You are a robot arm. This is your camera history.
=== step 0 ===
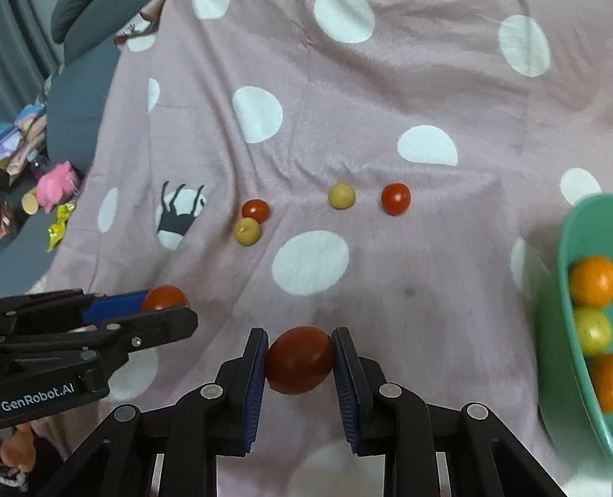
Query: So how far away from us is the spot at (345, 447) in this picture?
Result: About 140 millimeters.
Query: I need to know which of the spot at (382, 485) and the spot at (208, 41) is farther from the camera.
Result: The spot at (208, 41).
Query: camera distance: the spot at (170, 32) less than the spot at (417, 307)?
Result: Nope.
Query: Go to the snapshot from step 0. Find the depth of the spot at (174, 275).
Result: About 240 millimeters.
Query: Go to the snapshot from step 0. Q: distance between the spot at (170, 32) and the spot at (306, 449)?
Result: About 496 millimeters.
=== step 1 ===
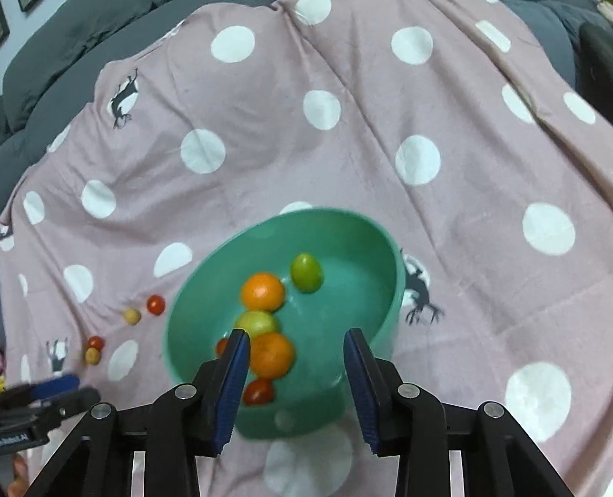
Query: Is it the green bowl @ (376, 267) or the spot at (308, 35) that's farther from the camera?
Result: The spot at (308, 35).
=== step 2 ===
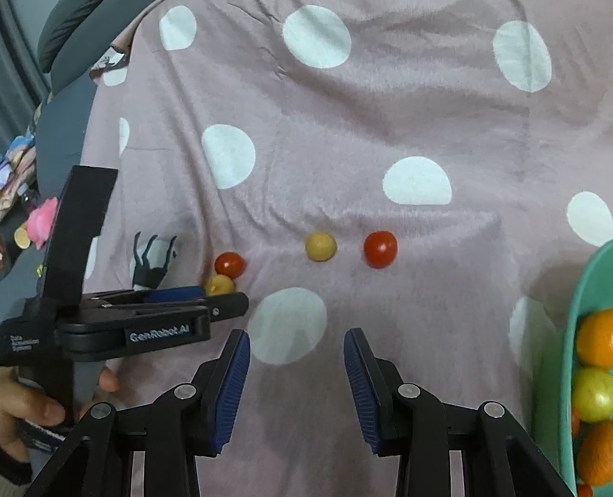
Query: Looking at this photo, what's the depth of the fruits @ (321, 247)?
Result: About 255 millimeters.
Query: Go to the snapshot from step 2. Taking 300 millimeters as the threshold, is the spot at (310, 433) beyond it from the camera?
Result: Nope.
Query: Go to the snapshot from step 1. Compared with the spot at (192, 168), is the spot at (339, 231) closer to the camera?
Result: Yep.
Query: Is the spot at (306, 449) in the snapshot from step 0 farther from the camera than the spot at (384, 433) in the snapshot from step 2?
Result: Yep.
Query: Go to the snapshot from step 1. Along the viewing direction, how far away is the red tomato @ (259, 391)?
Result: About 214 millimeters.
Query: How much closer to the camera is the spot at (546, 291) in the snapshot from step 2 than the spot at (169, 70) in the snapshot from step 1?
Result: 198 millimeters.
